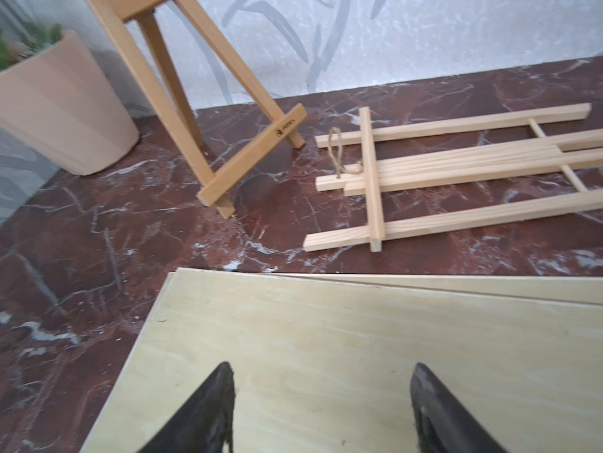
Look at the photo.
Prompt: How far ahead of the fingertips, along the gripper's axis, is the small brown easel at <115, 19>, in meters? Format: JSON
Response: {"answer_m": 0.259}

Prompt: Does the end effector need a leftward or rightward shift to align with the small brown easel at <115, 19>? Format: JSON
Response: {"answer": "left"}

